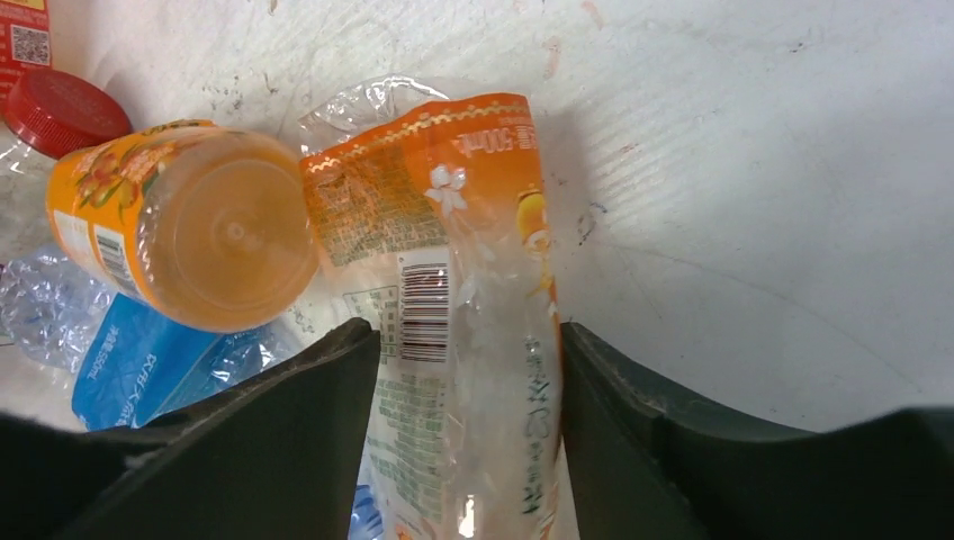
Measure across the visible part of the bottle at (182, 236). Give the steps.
Actual size ≈ 6.3 cm
Edge pixels: (160, 126), (201, 329)
Size in the image = √((201 − 160)² + (329 − 126)²) = 207 px
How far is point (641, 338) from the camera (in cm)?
14.4
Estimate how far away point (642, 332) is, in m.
0.14
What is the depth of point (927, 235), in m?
0.11
